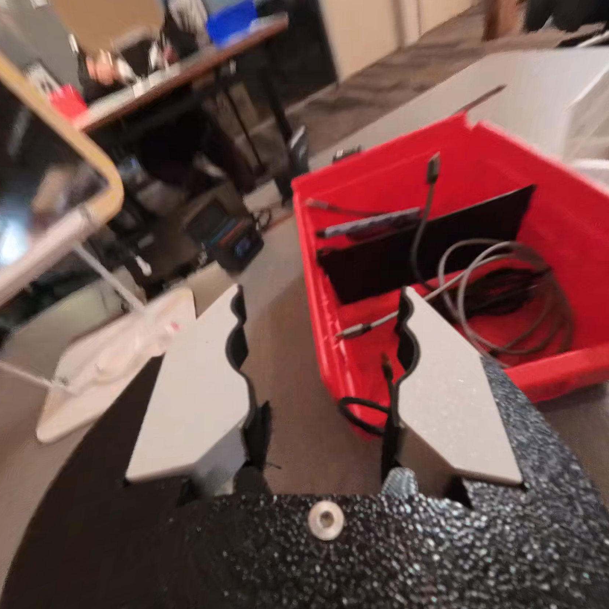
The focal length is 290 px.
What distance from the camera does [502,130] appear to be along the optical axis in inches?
18.30

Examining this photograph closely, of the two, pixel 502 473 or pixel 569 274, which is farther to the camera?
pixel 569 274

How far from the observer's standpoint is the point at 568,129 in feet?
0.89

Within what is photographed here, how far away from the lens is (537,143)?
0.41 metres

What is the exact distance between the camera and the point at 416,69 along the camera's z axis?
301.8cm

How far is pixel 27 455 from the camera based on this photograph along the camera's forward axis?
0.37 meters

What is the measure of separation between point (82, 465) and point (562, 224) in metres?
0.31

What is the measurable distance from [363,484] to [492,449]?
188 millimetres

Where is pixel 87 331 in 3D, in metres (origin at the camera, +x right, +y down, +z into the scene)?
(-0.355, 0.048, 0.514)

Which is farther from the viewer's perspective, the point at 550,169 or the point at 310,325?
the point at 310,325

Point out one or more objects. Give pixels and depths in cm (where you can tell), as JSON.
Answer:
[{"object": "dark flat hub", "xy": [370, 223], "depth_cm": 30.6}, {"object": "black cable", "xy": [386, 369]}, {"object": "red bin", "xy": [579, 268], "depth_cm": 21.4}, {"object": "black divider", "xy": [446, 238], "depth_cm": 27.0}, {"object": "framed dark screen", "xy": [21, 162], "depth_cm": 32.7}]

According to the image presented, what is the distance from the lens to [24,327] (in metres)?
0.61

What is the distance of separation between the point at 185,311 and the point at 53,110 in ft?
0.85

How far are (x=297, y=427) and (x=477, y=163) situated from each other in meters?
0.34

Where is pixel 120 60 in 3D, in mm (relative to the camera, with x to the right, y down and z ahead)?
(-752, -1006, 1324)

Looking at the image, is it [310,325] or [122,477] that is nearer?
[122,477]

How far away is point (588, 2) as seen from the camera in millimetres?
1412

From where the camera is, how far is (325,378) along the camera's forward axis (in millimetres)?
171
